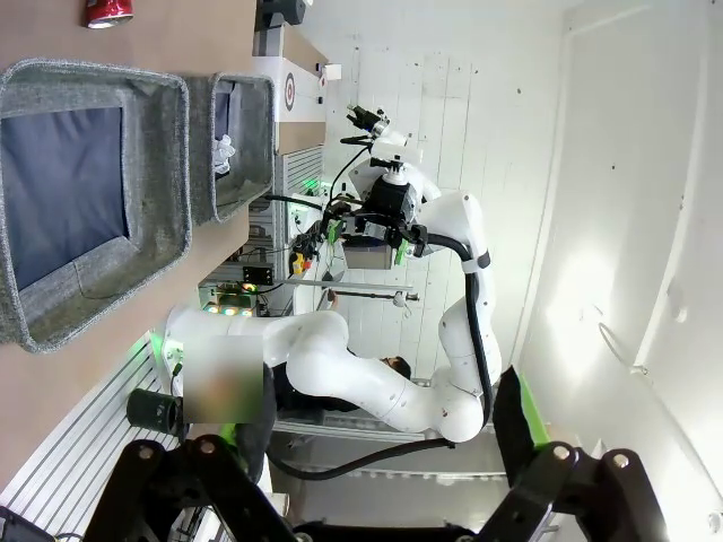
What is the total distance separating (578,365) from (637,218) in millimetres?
1110

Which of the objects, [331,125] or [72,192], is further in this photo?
[331,125]

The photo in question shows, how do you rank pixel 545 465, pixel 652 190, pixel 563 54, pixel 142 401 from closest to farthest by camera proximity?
pixel 545 465, pixel 142 401, pixel 652 190, pixel 563 54

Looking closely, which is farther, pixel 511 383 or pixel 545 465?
pixel 511 383

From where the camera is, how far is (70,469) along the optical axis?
48.9cm

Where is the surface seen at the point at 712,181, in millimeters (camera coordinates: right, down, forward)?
(1677, -463, 1436)

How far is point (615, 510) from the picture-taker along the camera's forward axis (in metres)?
0.08

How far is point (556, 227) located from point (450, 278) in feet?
3.36

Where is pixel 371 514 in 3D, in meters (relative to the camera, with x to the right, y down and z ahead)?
(0.042, 1.884, 2.884)

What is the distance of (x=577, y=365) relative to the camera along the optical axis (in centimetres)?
260.0

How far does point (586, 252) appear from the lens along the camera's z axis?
2637 millimetres

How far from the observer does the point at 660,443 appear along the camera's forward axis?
1.60m

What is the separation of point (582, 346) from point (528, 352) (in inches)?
37.76

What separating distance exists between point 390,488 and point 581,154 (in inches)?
120.76

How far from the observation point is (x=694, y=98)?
1.49m

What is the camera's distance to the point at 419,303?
365.5 cm

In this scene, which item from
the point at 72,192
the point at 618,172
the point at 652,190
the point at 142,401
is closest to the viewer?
the point at 72,192

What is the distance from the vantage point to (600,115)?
2.44 meters

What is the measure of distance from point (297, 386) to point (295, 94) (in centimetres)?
154.3

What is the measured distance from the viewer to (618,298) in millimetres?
2196

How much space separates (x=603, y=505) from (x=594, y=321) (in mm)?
2787

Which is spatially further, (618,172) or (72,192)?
(618,172)

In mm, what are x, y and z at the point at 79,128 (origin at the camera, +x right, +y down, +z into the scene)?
(-299, -155, 335)
